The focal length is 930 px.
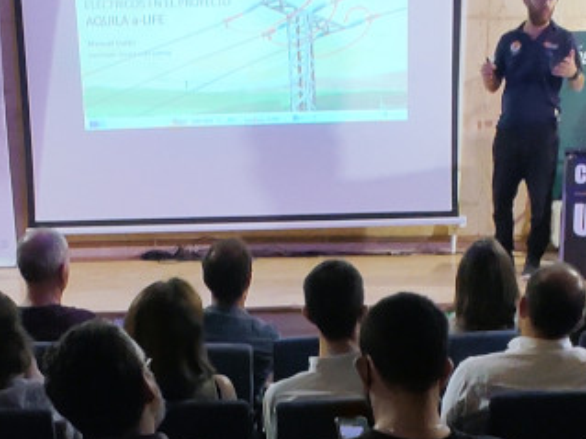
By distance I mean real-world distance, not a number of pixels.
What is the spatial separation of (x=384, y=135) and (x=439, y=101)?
1.44ft

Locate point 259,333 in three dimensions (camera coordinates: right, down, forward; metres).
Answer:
(-0.11, 0.39, 3.16)

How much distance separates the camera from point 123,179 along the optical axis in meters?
6.45

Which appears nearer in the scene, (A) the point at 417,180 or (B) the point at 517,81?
(B) the point at 517,81

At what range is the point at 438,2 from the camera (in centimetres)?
642

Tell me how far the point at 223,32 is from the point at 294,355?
3.83m

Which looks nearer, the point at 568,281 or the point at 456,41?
the point at 568,281

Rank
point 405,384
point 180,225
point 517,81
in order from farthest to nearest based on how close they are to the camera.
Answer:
point 180,225 > point 517,81 > point 405,384

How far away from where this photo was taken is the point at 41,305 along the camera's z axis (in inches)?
125

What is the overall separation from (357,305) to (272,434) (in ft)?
1.40

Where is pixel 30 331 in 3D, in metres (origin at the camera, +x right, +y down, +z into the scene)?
(-0.87, 0.37, 3.05)

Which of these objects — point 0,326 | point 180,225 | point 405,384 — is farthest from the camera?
point 180,225

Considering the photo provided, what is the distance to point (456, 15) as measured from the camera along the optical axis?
6412 millimetres

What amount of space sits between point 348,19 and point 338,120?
67 cm

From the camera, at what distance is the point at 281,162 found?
6.54 metres

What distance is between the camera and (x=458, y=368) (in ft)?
8.26

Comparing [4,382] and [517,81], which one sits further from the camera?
[517,81]

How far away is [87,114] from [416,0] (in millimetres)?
2351

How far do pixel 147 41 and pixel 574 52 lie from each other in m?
2.75

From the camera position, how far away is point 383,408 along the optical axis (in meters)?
1.83

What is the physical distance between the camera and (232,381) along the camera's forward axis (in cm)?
285

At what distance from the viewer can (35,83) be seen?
6.35 metres

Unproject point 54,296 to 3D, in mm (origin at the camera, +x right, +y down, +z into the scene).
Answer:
(-843, 275, 3252)
